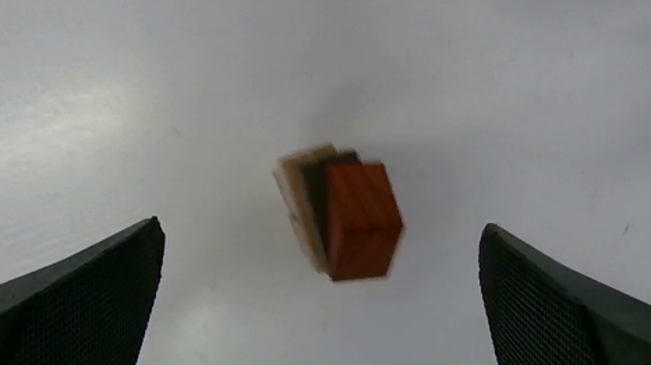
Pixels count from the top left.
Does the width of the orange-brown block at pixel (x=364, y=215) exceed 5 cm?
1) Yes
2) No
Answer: 2)
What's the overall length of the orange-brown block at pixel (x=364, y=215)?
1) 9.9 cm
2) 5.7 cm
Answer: 2)
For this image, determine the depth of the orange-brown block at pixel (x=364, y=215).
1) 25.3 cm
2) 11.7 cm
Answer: 1)
